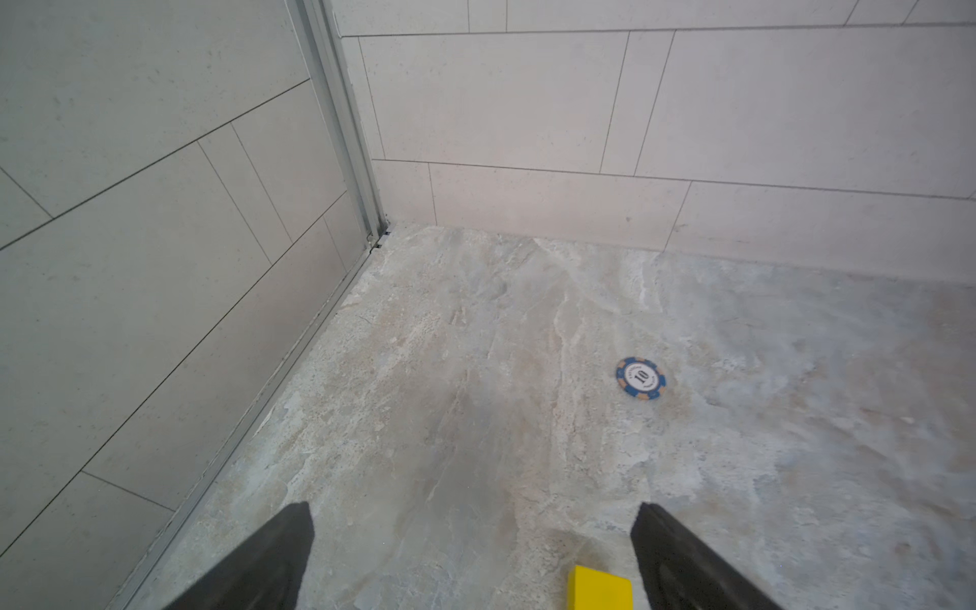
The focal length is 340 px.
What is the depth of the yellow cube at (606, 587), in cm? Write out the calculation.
Physical span ≈ 3.5 cm
Edges: (568, 587), (632, 587)
Span in the image = 632 - 568 = 64 px
Depth = focal length · physical span / span in the image = 340 · 3.5 / 64 = 18.6 cm
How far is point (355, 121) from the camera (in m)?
0.421
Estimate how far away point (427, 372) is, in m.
0.322
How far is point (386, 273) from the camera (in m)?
0.418
